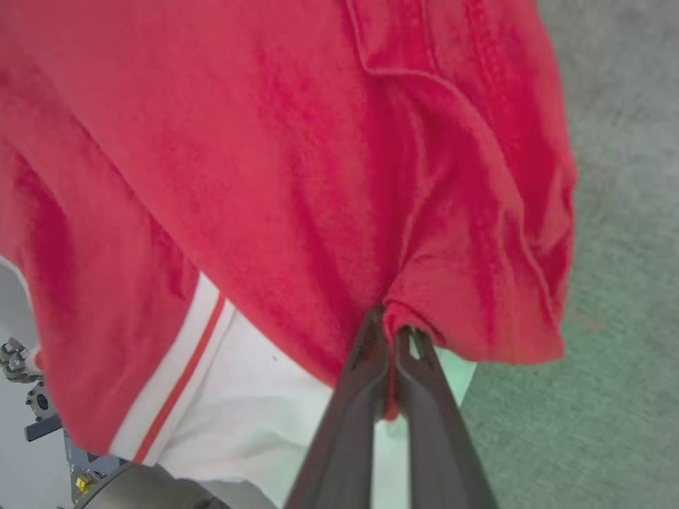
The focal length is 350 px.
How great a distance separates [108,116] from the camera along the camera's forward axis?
0.405ft

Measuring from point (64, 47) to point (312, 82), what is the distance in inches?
3.62

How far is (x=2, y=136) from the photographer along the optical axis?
0.145 metres

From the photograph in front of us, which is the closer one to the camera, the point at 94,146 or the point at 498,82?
the point at 498,82

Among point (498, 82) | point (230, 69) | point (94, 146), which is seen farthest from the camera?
point (94, 146)

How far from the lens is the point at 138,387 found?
135 millimetres

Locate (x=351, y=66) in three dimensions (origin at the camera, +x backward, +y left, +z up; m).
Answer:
(-0.100, -0.004, 0.054)

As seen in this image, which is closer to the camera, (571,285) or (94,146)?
(571,285)

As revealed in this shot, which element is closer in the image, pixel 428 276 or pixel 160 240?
pixel 428 276

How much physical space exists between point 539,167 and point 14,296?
262 mm

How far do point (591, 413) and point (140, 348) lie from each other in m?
0.153

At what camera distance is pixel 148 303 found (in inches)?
5.13

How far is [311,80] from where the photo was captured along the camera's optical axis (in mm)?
104

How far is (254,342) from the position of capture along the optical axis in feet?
0.411

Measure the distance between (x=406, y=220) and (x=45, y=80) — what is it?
0.471 feet

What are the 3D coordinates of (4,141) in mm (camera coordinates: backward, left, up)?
(-146, 130, 44)

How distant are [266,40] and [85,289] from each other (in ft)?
0.360

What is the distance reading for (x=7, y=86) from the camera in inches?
5.54

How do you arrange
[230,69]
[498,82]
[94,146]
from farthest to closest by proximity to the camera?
[94,146], [230,69], [498,82]

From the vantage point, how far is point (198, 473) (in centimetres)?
13.4

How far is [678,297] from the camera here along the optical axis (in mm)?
84

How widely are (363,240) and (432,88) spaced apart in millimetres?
47

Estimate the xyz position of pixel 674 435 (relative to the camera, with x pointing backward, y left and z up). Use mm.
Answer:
(-89, -99, -54)
